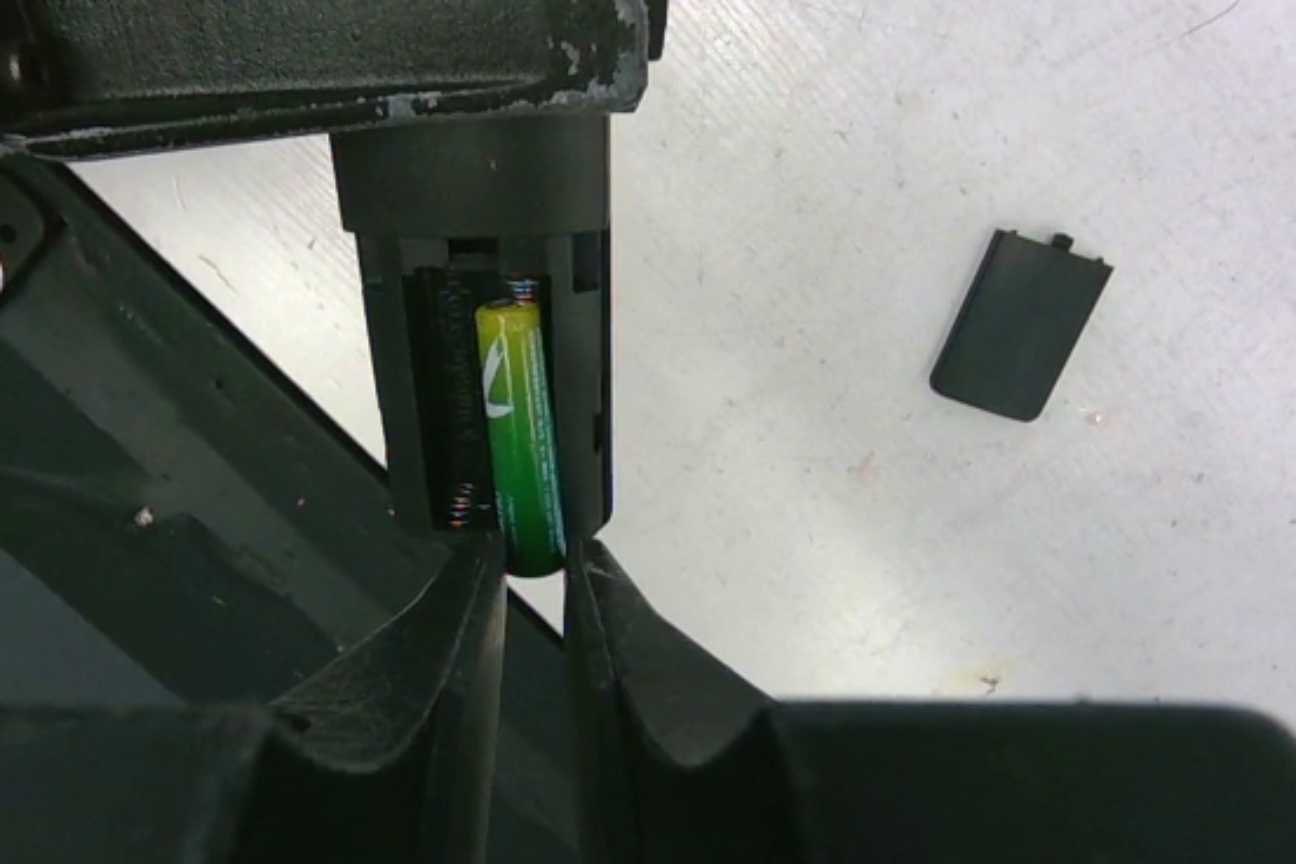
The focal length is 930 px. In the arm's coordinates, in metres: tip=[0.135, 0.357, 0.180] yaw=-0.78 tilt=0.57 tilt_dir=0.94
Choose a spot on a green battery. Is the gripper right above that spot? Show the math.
Green battery: at (510, 329)
Where the gripper would land: (530, 549)
Gap right in the image: about -0.002 m
Gap up in the image: about 0.036 m
Image right, in the arm's axes = (cos(yaw), sin(yaw)) = (cos(-0.78), sin(-0.78)) = (0.711, -0.703)
Image up, in the arm's axes = (-sin(yaw), cos(yaw)) = (0.703, 0.711)
Move = gap right * image right + gap up * image up = -0.002 * (0.711, -0.703) + 0.036 * (0.703, 0.711) = (0.024, 0.027) m
Goal = tip + move = (0.135, 0.357) + (0.024, 0.027) = (0.159, 0.384) m
Distance to move = sqrt(0.024^2 + 0.027^2) = 0.036 m
Lined up (within 0.02 m)? 0.036 >= 0.02, so no
